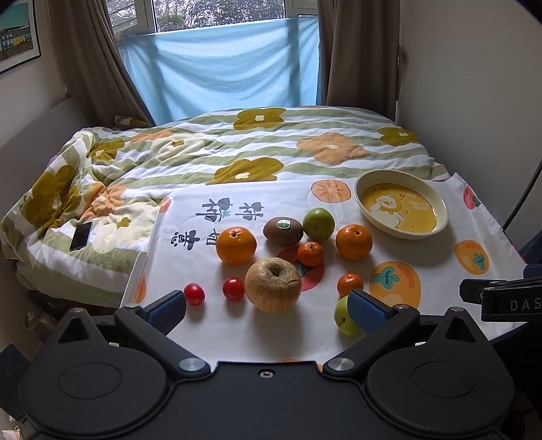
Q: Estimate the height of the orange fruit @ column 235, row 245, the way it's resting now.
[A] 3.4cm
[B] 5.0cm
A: B
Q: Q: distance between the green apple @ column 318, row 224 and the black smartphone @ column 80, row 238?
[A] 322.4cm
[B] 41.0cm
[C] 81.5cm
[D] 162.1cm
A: C
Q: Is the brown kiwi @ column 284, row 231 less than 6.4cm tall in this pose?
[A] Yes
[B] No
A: A
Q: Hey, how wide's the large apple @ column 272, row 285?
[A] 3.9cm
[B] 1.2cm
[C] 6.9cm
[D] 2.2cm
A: C
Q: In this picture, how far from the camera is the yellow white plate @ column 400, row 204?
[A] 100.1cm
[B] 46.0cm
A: B
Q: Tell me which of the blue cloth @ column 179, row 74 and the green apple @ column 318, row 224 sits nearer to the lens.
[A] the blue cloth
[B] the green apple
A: B
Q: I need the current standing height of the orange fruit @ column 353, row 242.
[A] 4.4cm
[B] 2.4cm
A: A
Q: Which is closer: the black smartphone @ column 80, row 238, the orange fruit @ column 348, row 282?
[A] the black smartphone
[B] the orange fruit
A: B
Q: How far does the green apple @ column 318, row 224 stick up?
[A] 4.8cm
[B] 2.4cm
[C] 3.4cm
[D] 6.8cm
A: A
